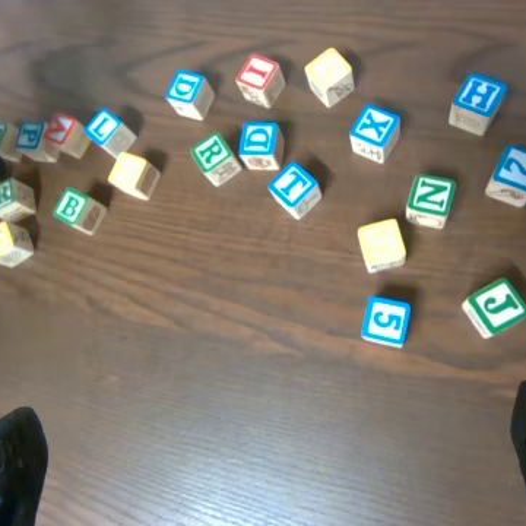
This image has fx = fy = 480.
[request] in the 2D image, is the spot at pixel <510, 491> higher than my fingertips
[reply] no
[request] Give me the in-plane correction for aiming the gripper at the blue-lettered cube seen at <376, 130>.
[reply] right 8.8 cm, then up 0.9 cm
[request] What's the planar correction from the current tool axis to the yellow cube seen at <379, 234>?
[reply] right 8.5 cm, then down 5.8 cm
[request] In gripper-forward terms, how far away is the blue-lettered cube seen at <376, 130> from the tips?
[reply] roughly 31.3 cm
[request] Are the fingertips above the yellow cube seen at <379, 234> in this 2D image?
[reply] no
